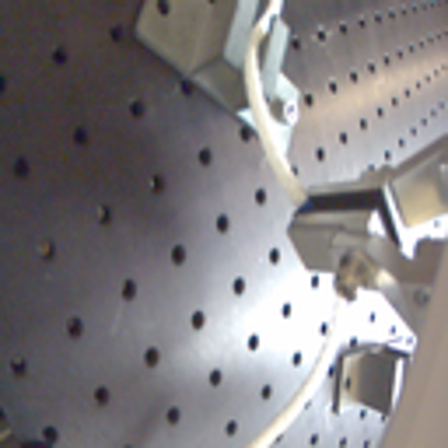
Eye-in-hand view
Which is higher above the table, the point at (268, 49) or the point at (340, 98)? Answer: the point at (268, 49)
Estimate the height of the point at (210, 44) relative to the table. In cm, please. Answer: about 1.6 centimeters
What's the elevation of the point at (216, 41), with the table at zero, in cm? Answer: about 2.0 centimeters
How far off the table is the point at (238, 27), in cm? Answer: about 2.8 centimeters
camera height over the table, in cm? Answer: about 13.7 centimeters
